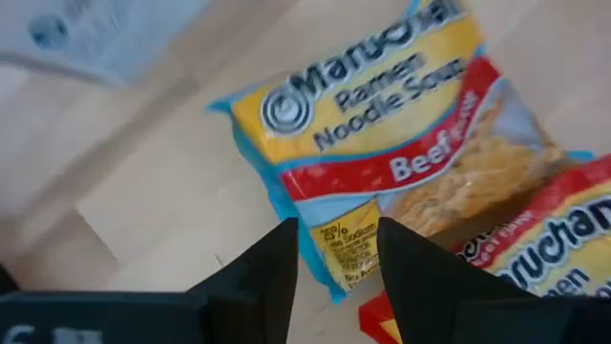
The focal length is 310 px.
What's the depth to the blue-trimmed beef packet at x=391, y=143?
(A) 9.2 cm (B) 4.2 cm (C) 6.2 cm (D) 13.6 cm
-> D
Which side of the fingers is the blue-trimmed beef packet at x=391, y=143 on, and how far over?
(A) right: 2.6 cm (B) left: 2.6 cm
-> A
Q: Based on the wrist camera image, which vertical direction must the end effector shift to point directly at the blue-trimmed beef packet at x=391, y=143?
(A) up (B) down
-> A
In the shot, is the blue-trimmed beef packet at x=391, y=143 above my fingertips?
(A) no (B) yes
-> B
